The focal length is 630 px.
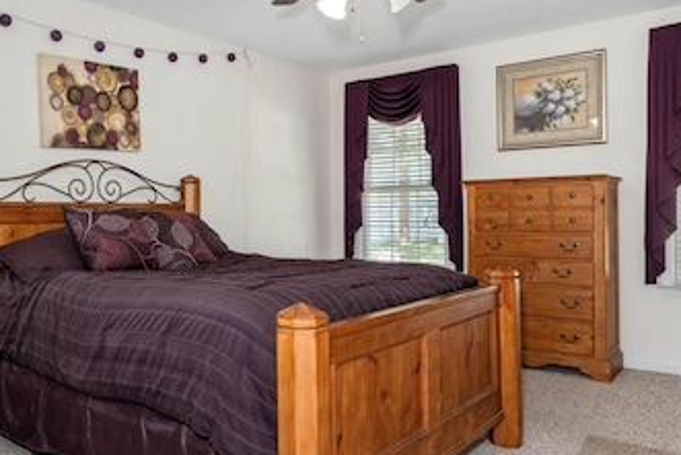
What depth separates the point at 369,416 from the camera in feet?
6.46

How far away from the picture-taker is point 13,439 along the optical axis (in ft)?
8.99

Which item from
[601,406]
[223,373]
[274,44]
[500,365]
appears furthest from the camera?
[274,44]

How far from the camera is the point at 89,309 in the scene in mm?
2374

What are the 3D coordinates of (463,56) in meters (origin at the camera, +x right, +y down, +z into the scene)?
(0.96, -1.36, 5.11)

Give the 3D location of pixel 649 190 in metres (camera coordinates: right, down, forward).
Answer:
(2.00, -0.25, 4.36)

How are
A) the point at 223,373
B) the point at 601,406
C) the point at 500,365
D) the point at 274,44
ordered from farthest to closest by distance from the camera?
the point at 274,44
the point at 601,406
the point at 500,365
the point at 223,373

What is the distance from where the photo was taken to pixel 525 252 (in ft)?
14.6

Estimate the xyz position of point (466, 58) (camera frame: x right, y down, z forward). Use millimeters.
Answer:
(973, -1341, 5106)

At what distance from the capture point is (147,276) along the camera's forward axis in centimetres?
261

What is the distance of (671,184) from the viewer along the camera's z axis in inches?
167

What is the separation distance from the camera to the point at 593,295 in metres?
4.19

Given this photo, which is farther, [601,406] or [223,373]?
[601,406]

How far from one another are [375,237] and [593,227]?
6.55 feet

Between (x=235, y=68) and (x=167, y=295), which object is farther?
(x=235, y=68)

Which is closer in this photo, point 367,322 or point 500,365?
point 367,322

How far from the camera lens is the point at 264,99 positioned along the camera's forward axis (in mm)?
5138

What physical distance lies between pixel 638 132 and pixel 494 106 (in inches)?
40.3

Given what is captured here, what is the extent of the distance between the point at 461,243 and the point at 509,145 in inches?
33.0

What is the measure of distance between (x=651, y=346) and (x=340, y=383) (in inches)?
133

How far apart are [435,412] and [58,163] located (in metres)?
2.63

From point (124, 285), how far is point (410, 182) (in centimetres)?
343

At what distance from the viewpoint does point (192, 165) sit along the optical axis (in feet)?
14.8
